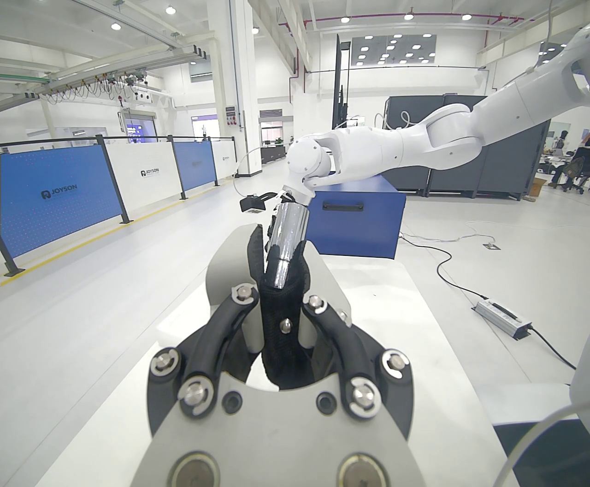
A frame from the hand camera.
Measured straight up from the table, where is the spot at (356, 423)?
0.296 m
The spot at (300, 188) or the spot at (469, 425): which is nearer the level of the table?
The spot at (469, 425)
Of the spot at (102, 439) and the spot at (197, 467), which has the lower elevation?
The spot at (102, 439)
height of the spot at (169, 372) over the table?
0.298 m
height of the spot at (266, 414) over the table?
0.296 m
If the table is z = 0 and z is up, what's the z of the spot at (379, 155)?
0.340 m
